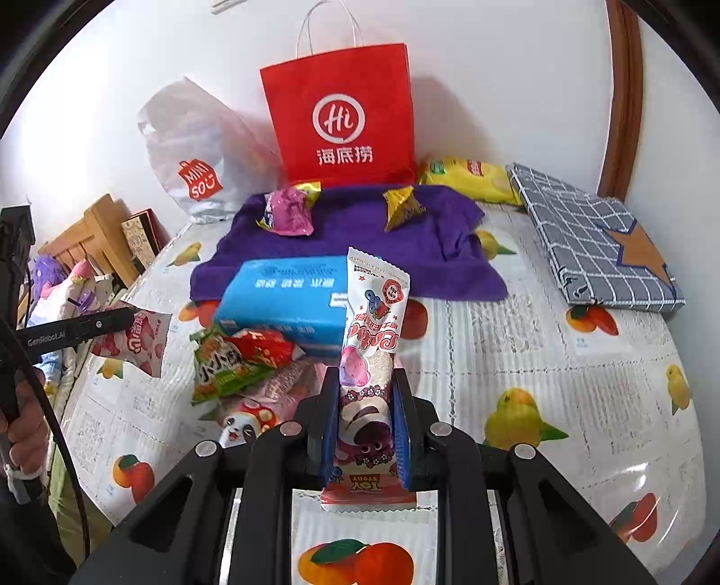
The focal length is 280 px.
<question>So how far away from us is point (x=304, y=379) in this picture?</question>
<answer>239 mm</answer>
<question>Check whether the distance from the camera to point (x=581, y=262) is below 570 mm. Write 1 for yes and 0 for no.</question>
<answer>1</answer>
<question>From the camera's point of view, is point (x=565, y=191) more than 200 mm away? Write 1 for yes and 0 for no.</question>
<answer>1</answer>
